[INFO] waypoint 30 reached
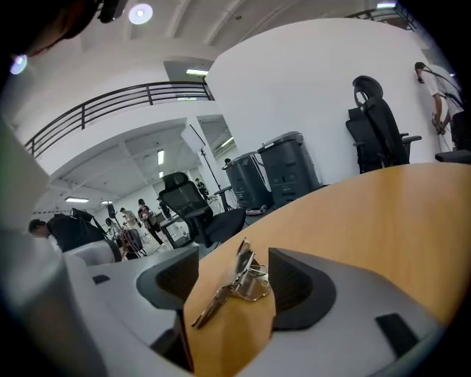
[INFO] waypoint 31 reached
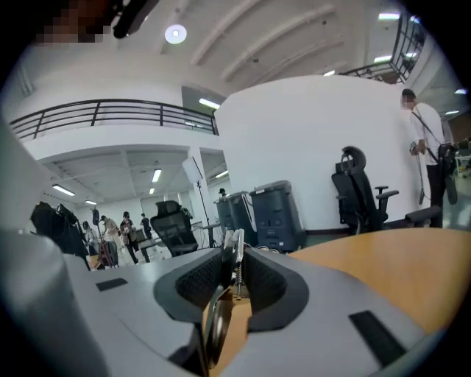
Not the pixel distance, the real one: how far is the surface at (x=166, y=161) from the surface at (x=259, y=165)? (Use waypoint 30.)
Roughly 3.81 m

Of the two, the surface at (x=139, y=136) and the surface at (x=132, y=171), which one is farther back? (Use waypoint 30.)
The surface at (x=132, y=171)

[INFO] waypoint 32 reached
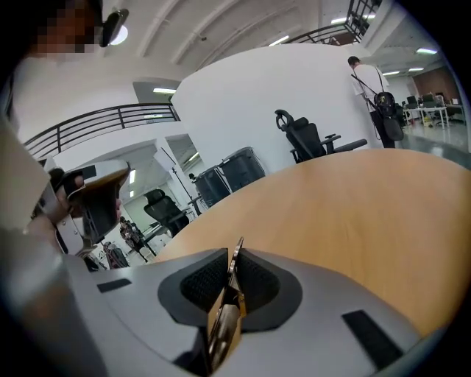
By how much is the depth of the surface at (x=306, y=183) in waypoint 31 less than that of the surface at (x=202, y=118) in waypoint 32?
0.70 m

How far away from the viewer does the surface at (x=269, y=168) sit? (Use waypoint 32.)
Roughly 2.28 m

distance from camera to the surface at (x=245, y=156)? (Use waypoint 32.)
Roughly 1.69 m

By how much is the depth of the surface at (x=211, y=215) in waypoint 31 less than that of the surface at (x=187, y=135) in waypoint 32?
0.68 m

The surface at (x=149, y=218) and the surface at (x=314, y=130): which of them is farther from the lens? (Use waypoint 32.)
The surface at (x=149, y=218)

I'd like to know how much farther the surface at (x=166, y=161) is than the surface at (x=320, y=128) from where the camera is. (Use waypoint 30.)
Roughly 2.64 m

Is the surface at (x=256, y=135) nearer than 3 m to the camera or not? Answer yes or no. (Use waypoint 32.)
Yes

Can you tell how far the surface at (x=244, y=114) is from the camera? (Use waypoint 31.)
Roughly 2.38 m

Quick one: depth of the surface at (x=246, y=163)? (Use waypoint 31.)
Roughly 2.56 m

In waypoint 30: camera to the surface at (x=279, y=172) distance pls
Roughly 1.37 m

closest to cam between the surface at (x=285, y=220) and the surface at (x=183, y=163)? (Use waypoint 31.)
The surface at (x=285, y=220)

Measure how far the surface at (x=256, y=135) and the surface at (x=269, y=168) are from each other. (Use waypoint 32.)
Roughly 0.73 m

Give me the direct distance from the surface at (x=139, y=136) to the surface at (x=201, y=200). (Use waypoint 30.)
Roughly 2.28 m

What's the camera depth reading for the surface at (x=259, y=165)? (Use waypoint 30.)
Roughly 1.94 m

